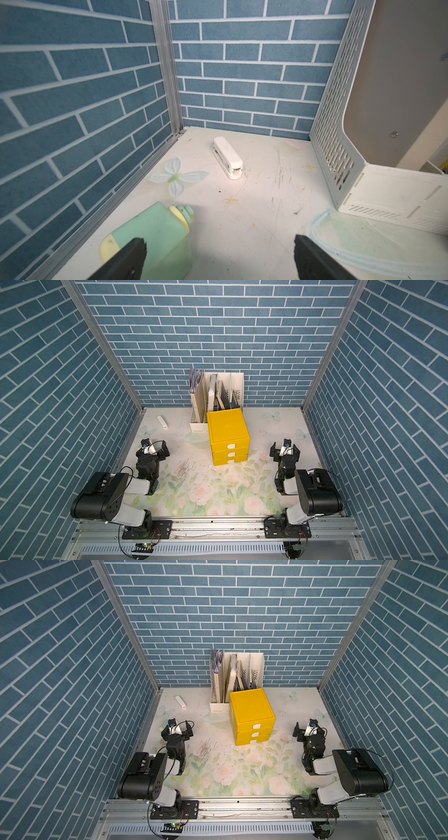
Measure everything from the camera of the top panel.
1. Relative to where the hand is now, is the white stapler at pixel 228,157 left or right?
From what I can see, right.
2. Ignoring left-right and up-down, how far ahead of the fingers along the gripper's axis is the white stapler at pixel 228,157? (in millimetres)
Roughly 214 millimetres.
